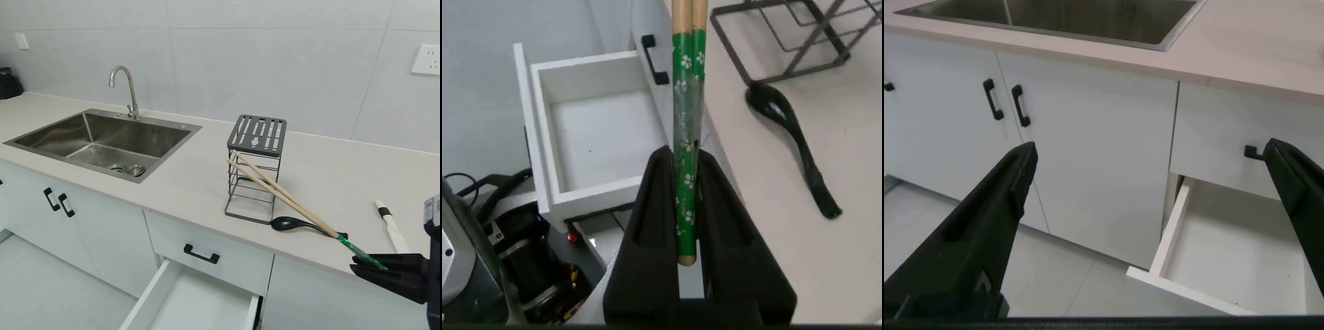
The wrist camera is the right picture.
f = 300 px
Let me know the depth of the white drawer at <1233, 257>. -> The camera is separated from the white drawer at <1233, 257> by 668 mm.
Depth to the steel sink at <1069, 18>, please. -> Seen from the camera, the steel sink at <1069, 18> lies at a depth of 976 mm.
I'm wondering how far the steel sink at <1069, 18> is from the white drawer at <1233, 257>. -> The Euclidean distance from the white drawer at <1233, 257> to the steel sink at <1069, 18> measures 856 mm.
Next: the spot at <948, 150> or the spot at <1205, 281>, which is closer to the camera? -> Of the spot at <948, 150> and the spot at <1205, 281>, the camera is closer to the spot at <1205, 281>.
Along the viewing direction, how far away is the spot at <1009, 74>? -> Looking through the camera, the spot at <1009, 74> is about 659 mm away.
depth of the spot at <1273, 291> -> Relative to the camera, the spot at <1273, 291> sits at a depth of 603 mm.
